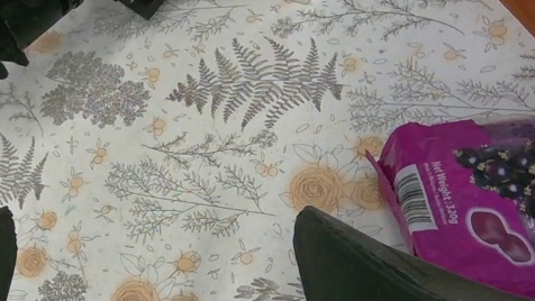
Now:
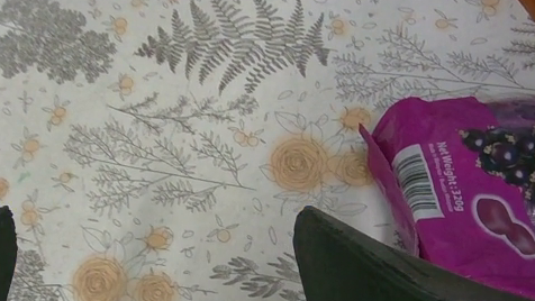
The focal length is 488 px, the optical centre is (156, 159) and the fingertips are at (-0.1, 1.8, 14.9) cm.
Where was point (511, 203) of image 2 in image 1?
[506, 216]
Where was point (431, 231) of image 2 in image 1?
[425, 242]
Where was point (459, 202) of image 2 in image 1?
[453, 216]
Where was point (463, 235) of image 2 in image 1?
[456, 245]
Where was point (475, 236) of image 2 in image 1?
[468, 246]
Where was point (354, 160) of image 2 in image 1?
[369, 185]
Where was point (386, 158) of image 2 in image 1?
[387, 179]
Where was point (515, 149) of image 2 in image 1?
[508, 165]
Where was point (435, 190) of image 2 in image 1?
[430, 205]
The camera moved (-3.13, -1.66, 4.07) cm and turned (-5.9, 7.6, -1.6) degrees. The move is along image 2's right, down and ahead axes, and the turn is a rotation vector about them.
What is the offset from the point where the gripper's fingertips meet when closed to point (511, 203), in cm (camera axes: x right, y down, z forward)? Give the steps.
In image 1: (506, 216)
Lens distortion: small
With the camera's turn undone = (506, 216) rotated by (5.9, -7.6, 1.6) degrees = (413, 171)
Shift in x = 413 - 511 = -98 px
Pixels from centre = 413 - 156 = 257 px
Depth = (focal length · move right - pixels from centre · move ahead) / shift = (488 · (-3.13) - 257 · 4.07) / (-98) = (-1527.44 - 1045.99) / (-98) = -2573.43 / (-98) = 26.3 cm
Right of the camera ≈ 19.4 cm
Down from the camera ≈ 2.4 cm
From the fingertips = (right, down, depth) - fingertips = (19.4, 2.4, 26.3) - (-0.1, 1.8, 14.9) = (19.5, 0.6, 11.4) cm
Would closing now pinch that exact spot? no
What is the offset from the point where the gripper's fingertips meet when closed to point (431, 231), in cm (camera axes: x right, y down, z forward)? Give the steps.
In image 1: (425, 242)
Lens distortion: small
With the camera's turn undone = (425, 242) rotated by (5.9, -7.6, 1.6) degrees = (342, 194)
Shift in x = 342 - 431 = -89 px
Pixels from centre = 342 - 156 = 186 px
Depth = (focal length · move right - pixels from centre · move ahead) / shift = (488 · (-3.13) - 186 · 4.07) / (-89) = (-1527.44 - 757.02) / (-89) = -2284.46 / (-89) = 25.7 cm
Right of the camera = (x - centre x) · depth / focal length = (431 - 156) · 25.7 / 488 = 14.5 cm
Down from the camera = (y - centre y) · depth / focal length = (231 - 159) · 25.7 / 488 = 3.8 cm
From the fingertips = (right, down, depth) - fingertips = (14.5, 3.8, 25.7) - (-0.1, 1.8, 14.9) = (14.6, 2.0, 10.8) cm
Would closing now pinch that exact spot? no
